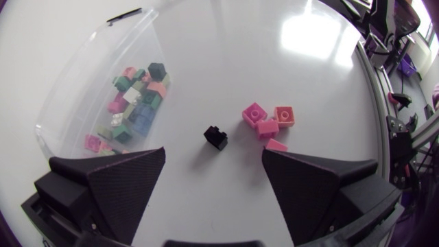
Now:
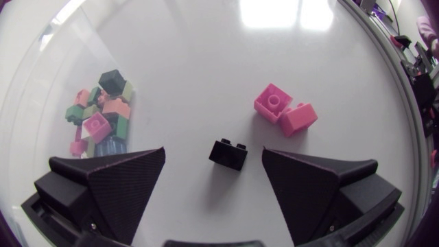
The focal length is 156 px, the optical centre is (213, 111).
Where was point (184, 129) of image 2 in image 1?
[196, 115]
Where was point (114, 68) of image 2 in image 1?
[160, 62]
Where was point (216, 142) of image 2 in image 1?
[210, 126]
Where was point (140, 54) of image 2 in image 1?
[180, 55]
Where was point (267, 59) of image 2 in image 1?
[266, 85]
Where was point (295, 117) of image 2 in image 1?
[263, 126]
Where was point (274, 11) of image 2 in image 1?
[289, 48]
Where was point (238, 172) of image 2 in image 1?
[219, 151]
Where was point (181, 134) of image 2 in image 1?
[193, 118]
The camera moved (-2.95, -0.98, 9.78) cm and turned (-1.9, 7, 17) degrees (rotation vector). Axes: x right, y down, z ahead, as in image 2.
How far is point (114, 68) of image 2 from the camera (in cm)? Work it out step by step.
Same point in image 1: (160, 62)
Lens distortion: too large to triangulate
Estimated depth ≈ 17.4 cm
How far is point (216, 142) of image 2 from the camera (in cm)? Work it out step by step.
Same point in image 1: (210, 126)
Lens distortion: small
Without the rotation = (210, 126) rotated by (1.9, -7, -17) degrees = (195, 124)
Parallax in x = 195 - 216 = -21 px
Pixels from centre = 195 - 213 = -18 px
Depth = (focal length · move right - pixels from centre · move ahead) / parallax = (156 · (-2.95) - (-18) · 9.78) / (-21) = (-460.2 - (-176.04)) / (-21) = -284.16 / (-21) = 13.5 cm
